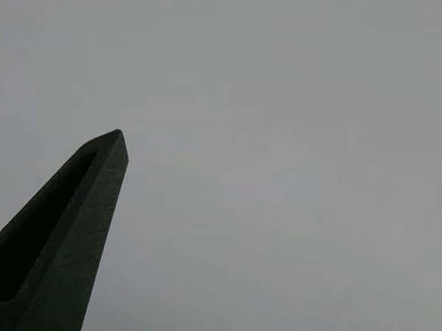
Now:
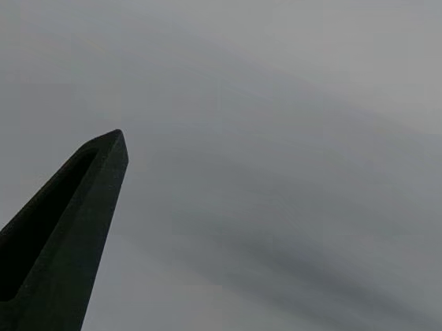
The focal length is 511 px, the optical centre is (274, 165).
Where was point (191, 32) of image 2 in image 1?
out of view
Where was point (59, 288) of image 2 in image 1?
on the gripper
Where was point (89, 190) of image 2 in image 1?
on the gripper
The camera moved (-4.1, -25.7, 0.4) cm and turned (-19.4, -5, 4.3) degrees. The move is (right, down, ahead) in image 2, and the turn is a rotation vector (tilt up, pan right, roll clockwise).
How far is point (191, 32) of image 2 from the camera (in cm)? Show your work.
Match in image 1: out of view, so can't triangulate
Depth by eye ≈ 23.9 cm
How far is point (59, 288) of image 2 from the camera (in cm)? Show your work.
Match in image 1: it moves with the camera, so can't triangulate
Depth by eye ≈ 8.8 cm
